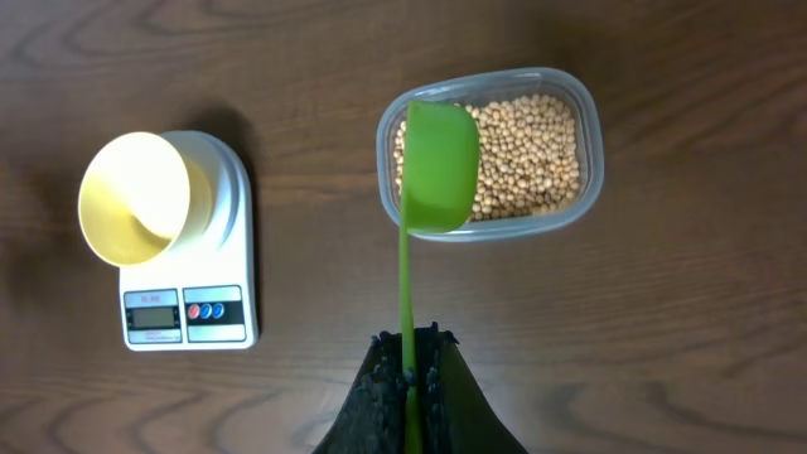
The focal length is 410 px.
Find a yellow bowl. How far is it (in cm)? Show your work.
Position in the image: (144, 194)
Opposite edges: (81, 224), (199, 168)
Span in the image = √((199 − 81)² + (224 − 168)²) = 131 px
True span ≈ 12.1 cm
Distance from the camera = focal length × true span / span in the image = 410 × 12.1 / 131 = 37.9 cm
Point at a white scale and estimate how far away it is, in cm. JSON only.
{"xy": [189, 291], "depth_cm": 40.5}
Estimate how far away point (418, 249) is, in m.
0.376
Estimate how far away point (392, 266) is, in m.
0.380
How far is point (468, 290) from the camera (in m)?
0.361
